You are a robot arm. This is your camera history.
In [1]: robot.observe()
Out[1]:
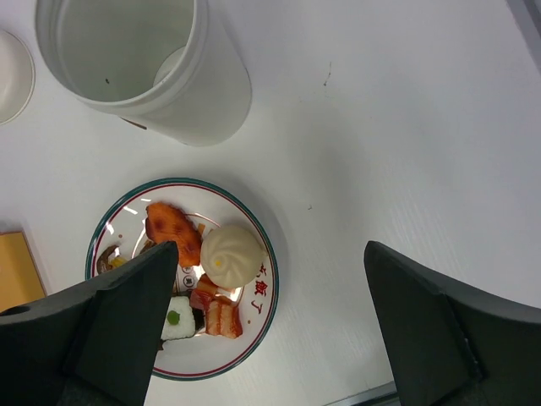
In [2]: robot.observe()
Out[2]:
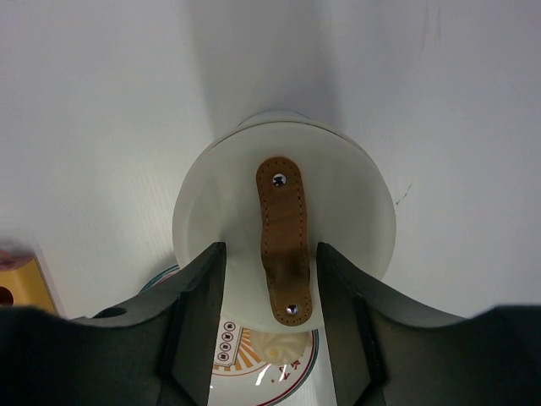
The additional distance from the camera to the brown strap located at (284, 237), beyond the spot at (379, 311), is 2.7 in.
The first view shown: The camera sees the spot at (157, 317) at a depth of 4.9 in.
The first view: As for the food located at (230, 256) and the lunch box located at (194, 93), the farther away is the food.
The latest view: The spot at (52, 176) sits 12.1 in from the camera.
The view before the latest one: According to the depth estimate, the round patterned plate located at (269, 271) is 12.5 in from the camera.
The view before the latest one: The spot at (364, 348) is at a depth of 12.7 in.
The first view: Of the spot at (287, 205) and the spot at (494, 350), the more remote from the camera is the spot at (287, 205).
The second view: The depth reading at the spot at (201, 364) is 3.9 in.
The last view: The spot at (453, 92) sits 11.2 in from the camera.
